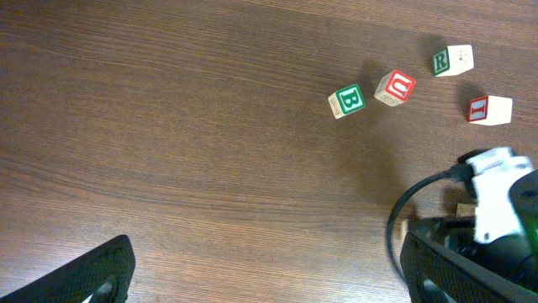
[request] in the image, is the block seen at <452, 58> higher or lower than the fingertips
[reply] Higher
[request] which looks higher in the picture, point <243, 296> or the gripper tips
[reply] The gripper tips
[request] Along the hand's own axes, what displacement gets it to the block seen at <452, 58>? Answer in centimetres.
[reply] 22.3 cm right, 3.0 cm up, 27.5 cm forward
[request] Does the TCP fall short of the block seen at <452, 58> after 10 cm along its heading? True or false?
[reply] True
